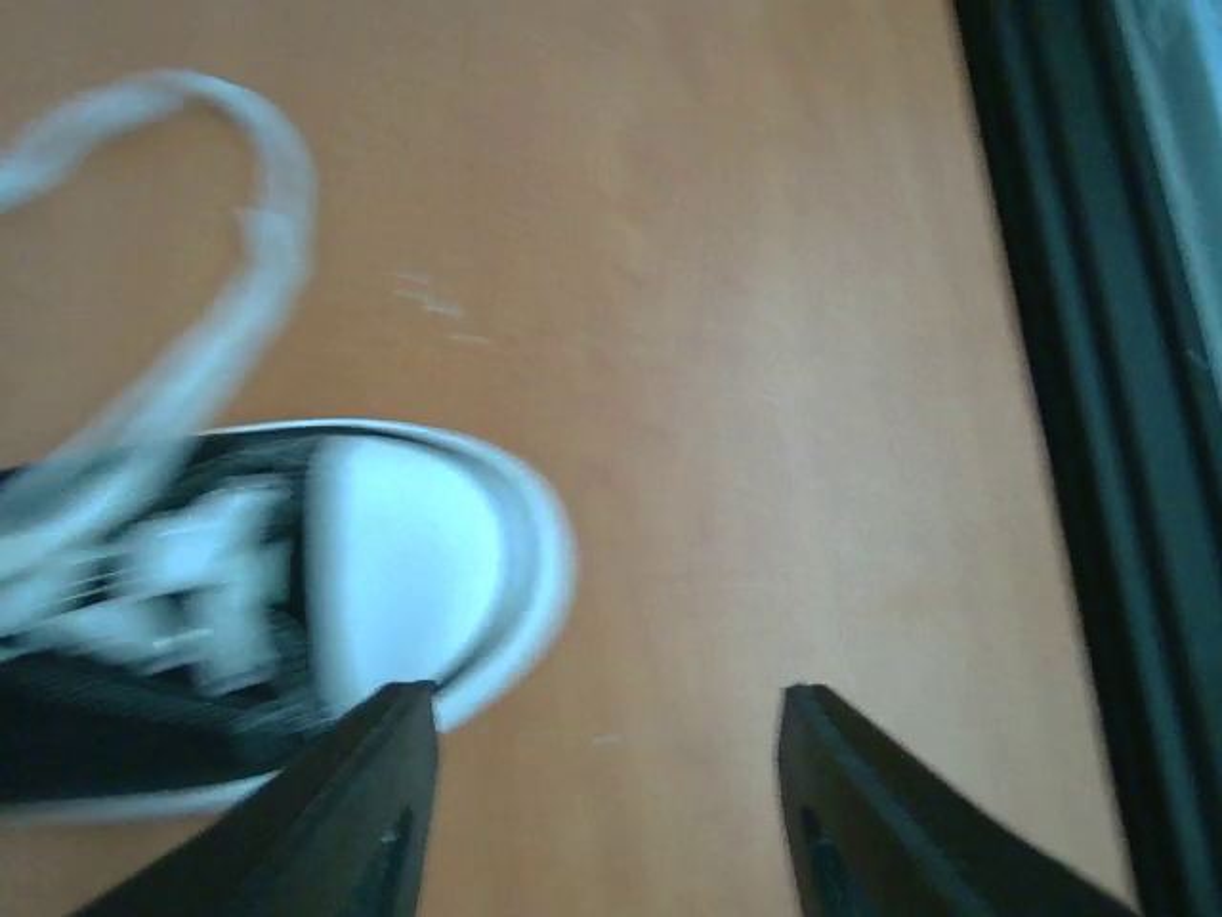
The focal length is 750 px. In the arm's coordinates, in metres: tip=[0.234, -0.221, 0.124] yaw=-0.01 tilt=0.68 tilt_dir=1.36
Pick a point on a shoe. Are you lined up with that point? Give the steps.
Shoe: at (319, 562)
Where the gripper would land if lowered straight down: (541, 680)
Gap right in the image ≈ -0.054 m
Gap up in the image ≈ 0.028 m
Image right, in the arm's axes = (cos(yaw), sin(yaw)) = (cos(-0.01), sin(-0.01)) = (1.000, -0.010)
Image up, in the arm's axes = (-sin(yaw), cos(yaw)) = (0.010, 1.000)
Move = gap right · image right + gap up · image up = -0.054 · (1.000, -0.010) + 0.028 · (0.010, 1.000) = (-0.054, 0.029) m
Goal = tip + move = (0.234, -0.221) + (-0.054, 0.029) = (0.180, -0.192) m
Length of the move = √((-0.054)² + 0.029²) = 0.061 m
Lined up (within 0.02 m)? 0.061 ≥ 0.02, so no
